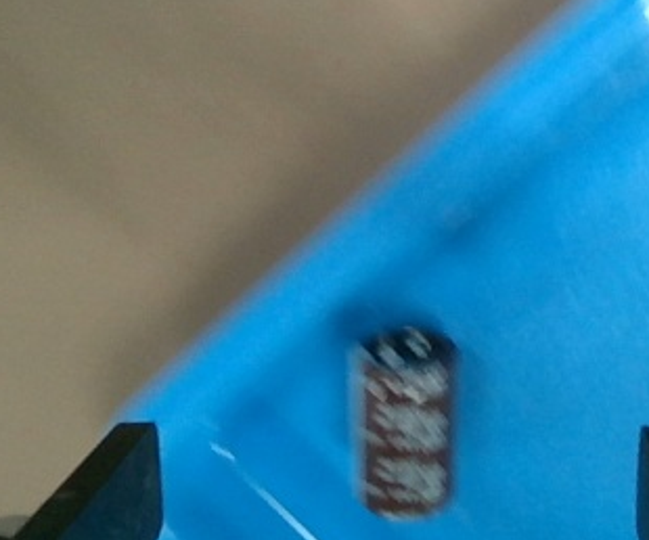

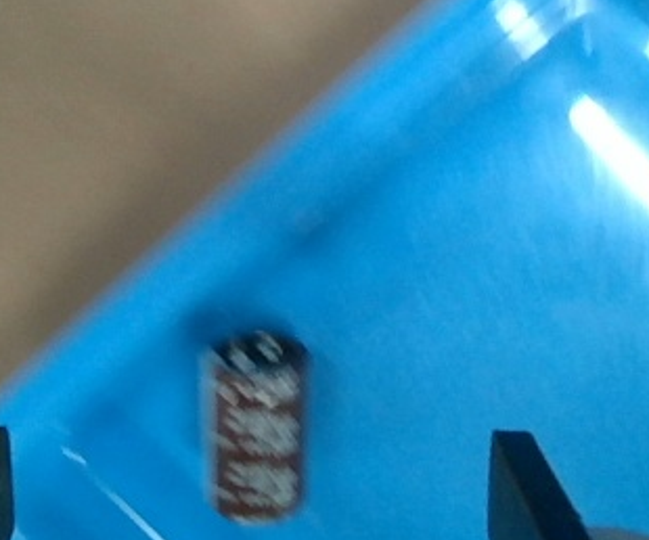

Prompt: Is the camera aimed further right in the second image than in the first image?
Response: yes

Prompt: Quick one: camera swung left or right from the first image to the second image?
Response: right

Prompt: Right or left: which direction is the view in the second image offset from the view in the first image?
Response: right

